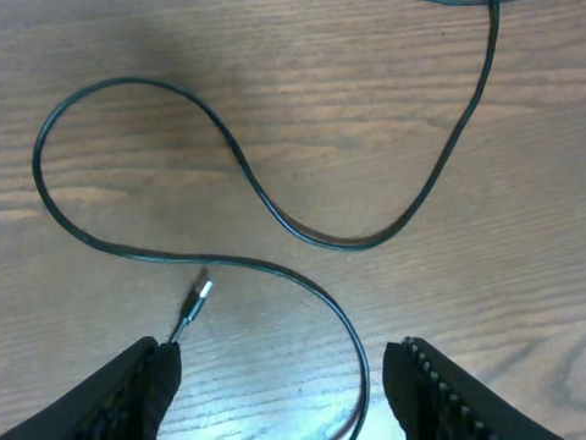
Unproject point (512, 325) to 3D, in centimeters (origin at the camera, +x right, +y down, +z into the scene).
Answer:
(17.2, 8.3, 31.4)

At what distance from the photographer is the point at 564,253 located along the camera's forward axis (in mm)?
330

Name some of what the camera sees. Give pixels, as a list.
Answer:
- cable (260, 192)

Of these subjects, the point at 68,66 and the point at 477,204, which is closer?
the point at 68,66

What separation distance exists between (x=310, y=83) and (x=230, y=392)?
24.1 centimetres

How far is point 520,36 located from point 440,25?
0.076 m

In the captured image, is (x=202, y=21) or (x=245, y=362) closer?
(x=245, y=362)

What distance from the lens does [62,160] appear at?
281 millimetres

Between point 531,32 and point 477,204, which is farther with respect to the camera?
point 531,32

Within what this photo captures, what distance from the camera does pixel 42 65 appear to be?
0.947 ft

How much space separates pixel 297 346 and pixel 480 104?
0.820 ft

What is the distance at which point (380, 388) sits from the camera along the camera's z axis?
0.958ft

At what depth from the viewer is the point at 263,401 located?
0.913 ft

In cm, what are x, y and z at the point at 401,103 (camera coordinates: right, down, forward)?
(8.8, -9.6, 32.7)

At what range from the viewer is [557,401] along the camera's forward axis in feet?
1.019

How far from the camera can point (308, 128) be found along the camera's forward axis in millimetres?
312

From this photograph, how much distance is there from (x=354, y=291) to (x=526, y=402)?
0.160 metres

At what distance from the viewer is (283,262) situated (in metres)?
0.294
